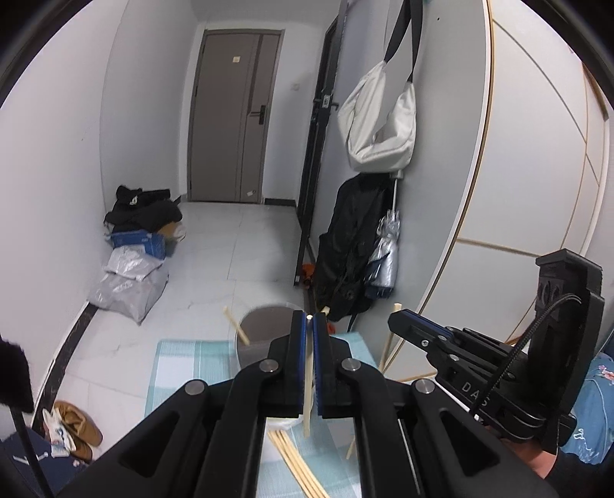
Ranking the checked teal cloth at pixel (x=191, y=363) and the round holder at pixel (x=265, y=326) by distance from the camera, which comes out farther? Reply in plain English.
I think the checked teal cloth.
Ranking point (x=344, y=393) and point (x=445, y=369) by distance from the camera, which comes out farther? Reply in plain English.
I think point (x=445, y=369).
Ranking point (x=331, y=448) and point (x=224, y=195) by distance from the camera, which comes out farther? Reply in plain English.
I think point (x=224, y=195).
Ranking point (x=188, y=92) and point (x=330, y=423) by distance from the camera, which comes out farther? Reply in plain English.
I think point (x=188, y=92).
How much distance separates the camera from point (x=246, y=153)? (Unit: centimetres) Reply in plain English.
It's 227.2cm away.
